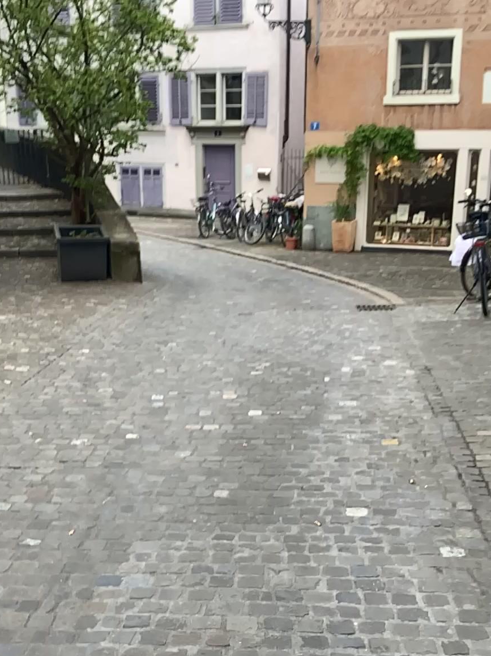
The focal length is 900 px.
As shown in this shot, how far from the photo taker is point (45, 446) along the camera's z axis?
4804mm

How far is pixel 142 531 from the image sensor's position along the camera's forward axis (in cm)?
363

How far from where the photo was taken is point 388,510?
151 inches

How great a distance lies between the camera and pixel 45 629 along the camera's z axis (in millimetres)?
2859

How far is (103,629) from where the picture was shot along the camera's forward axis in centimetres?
286

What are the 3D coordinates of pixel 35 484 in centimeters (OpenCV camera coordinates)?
(-99, 74, 420)

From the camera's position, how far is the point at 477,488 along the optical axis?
4.08 meters

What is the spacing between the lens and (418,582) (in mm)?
3159

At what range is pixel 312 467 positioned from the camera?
14.6 ft

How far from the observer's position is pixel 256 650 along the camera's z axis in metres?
2.73
